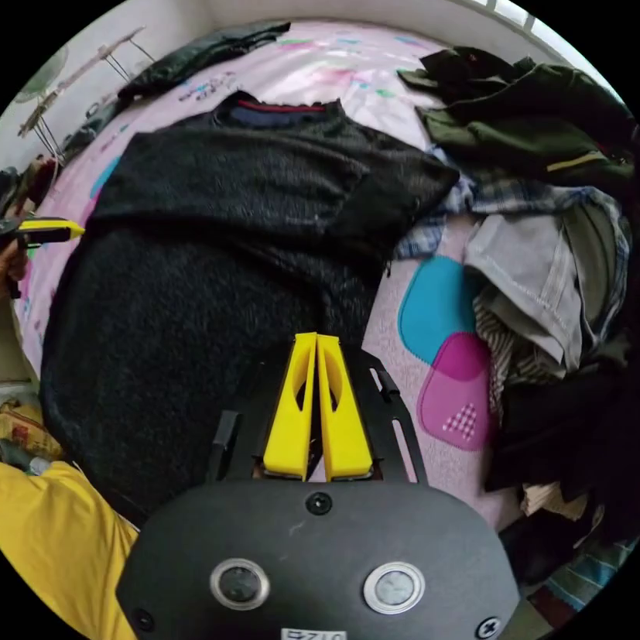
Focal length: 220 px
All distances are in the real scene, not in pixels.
Going straight from the spot at pixel (183, 449) to the spot at pixel (325, 203) covers 11.3 inches.
The distance between the camera and the spot at pixel (142, 340) comes out to 7.2 inches.
A straight line from the spot at pixel (497, 266) to the spot at pixel (336, 256) would be 6.3 inches long.
The distance between the lens and the spot at pixel (325, 203) is 7.7 inches.
From the lens, the spot at pixel (183, 449) is about 6.7 inches away.
Straight-line distance, the spot at pixel (439, 182) to the spot at pixel (142, 340): 14.1 inches.
The distance between the lens and the spot at pixel (497, 266) is 6.6 inches.
